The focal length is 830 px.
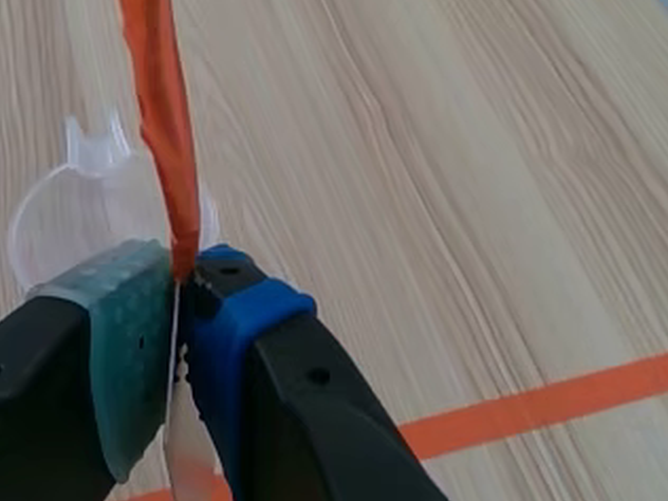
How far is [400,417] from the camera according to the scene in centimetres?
42.3

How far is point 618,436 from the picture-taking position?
16.55 inches

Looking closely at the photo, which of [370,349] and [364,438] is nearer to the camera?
[364,438]

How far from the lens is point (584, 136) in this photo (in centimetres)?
53.1

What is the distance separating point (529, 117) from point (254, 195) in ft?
0.60

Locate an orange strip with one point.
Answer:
[157,11]

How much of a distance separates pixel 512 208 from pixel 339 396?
0.43 meters

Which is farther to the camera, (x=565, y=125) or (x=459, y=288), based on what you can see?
(x=565, y=125)

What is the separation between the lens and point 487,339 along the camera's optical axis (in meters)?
0.45

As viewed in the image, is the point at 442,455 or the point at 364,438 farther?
the point at 442,455

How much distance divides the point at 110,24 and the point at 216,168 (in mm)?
156

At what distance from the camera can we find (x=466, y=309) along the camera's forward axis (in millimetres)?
460

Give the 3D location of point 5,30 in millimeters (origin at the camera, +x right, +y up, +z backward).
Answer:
(-236, 158, -575)

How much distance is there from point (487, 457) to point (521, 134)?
0.21 m

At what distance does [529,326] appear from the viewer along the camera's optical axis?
45.5 centimetres

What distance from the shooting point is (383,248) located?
0.48 metres

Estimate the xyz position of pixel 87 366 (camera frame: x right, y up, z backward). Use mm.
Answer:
(-30, -14, -97)

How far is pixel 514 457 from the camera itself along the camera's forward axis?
16.24 inches
